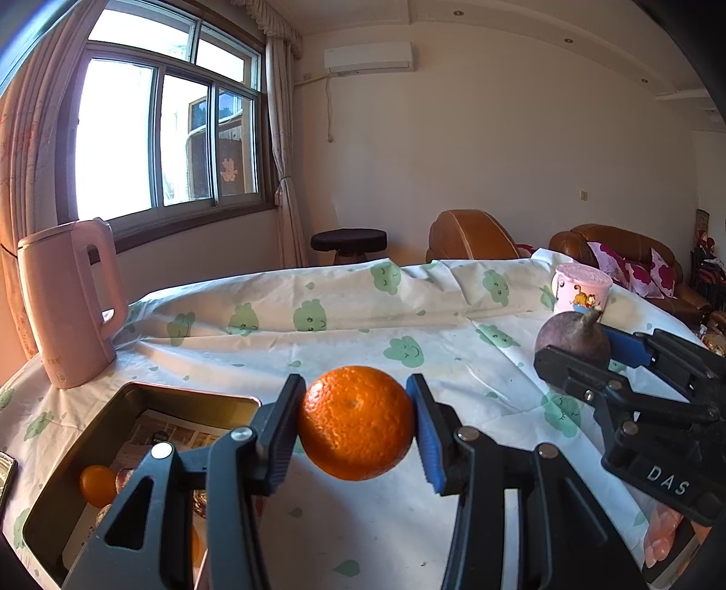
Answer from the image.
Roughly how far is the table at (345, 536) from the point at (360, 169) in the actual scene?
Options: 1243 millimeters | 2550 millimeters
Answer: 2550 millimeters
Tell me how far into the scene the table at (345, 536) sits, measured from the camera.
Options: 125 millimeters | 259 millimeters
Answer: 125 millimeters
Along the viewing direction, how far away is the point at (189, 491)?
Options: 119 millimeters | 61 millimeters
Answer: 61 millimeters
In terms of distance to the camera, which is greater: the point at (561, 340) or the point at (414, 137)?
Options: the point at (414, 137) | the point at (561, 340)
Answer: the point at (414, 137)
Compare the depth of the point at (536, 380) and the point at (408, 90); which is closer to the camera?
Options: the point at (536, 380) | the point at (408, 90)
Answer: the point at (536, 380)
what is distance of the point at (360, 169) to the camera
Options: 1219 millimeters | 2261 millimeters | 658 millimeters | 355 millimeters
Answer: 2261 millimeters
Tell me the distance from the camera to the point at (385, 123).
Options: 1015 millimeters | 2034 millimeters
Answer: 2034 millimeters
